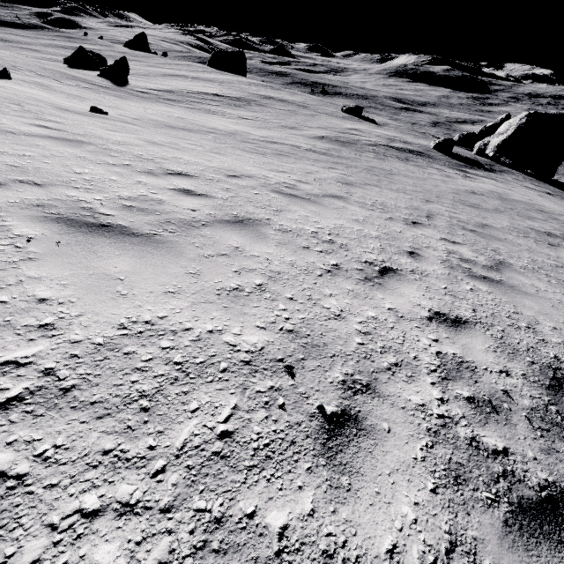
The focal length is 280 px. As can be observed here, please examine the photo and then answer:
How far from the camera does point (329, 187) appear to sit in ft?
27.6

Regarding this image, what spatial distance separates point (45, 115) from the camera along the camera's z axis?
705 cm

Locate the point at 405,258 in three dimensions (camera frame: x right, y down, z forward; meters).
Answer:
(2.10, -0.40, 4.77)

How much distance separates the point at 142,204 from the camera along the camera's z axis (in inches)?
145

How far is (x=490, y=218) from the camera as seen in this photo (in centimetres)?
1058

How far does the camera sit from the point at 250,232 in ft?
12.8

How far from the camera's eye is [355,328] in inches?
106

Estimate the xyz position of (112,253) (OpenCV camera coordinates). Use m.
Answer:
(-1.52, -0.26, 2.52)

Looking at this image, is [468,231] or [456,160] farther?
[456,160]

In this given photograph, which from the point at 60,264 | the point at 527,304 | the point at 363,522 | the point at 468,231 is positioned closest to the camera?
the point at 363,522

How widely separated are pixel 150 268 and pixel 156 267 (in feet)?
0.18

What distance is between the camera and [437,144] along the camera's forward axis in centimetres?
2797

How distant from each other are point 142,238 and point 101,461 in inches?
87.3

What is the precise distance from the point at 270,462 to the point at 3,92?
13.4 meters

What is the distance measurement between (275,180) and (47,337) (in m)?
6.41

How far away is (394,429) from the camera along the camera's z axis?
5.91 feet

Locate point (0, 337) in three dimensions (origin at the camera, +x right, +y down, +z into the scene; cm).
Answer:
(-151, 30, 152)

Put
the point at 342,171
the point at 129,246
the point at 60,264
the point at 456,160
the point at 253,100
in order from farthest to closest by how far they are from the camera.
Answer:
the point at 253,100 → the point at 456,160 → the point at 342,171 → the point at 129,246 → the point at 60,264

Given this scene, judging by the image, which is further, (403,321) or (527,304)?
(527,304)

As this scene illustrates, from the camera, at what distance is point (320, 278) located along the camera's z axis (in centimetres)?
334

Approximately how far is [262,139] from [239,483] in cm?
1618

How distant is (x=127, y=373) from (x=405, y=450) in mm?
1686
